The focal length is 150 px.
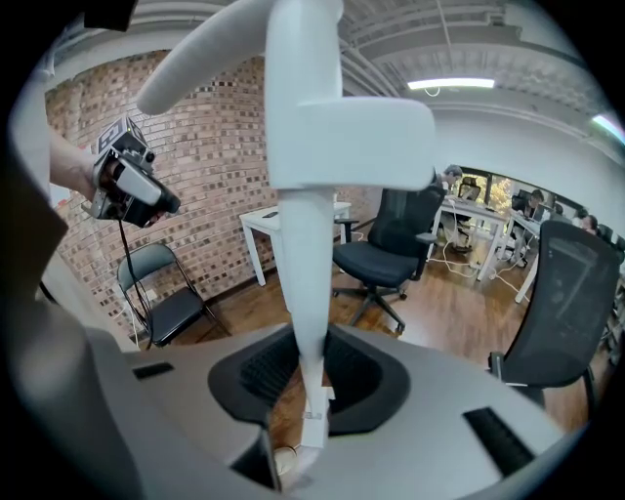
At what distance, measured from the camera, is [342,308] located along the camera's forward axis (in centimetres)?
116.4

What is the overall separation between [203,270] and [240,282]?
40.6cm

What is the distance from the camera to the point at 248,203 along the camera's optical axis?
1263 mm

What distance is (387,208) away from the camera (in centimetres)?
111.4

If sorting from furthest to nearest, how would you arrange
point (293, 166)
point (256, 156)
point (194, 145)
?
point (256, 156), point (194, 145), point (293, 166)

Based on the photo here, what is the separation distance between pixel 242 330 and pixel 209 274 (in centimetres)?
59.1

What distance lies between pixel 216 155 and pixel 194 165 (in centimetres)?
18.8

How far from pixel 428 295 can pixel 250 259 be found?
177.2cm

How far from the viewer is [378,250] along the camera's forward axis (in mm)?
1019

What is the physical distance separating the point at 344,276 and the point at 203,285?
1.399m

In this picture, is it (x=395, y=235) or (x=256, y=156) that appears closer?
(x=395, y=235)

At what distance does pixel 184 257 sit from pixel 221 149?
93.5 cm

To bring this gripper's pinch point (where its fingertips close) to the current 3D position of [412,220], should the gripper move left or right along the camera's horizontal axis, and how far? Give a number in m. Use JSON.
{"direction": "right", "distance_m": 0.735}

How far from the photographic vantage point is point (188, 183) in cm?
87.5

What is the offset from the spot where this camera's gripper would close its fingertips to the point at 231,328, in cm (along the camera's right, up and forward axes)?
(-65.3, -60.7, 92.7)

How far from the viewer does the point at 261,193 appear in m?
1.316

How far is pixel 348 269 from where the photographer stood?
83.3cm

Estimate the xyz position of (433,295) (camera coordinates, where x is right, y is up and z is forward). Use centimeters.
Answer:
(113.3, -44.1, 111.6)

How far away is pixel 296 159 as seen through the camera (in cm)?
4.9

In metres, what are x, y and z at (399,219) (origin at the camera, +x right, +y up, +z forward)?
(0.668, 0.223, 1.014)

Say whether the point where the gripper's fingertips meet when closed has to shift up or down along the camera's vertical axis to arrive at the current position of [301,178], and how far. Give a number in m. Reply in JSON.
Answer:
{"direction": "up", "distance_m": 0.079}

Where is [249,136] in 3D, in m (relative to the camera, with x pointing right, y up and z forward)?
(-0.554, 0.993, 1.055)

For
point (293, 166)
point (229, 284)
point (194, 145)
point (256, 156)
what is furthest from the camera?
point (229, 284)

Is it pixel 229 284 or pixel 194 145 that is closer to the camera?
pixel 194 145

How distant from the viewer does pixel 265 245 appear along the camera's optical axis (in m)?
1.519

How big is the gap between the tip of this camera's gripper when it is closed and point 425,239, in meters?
0.687

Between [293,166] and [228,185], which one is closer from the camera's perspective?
[293,166]
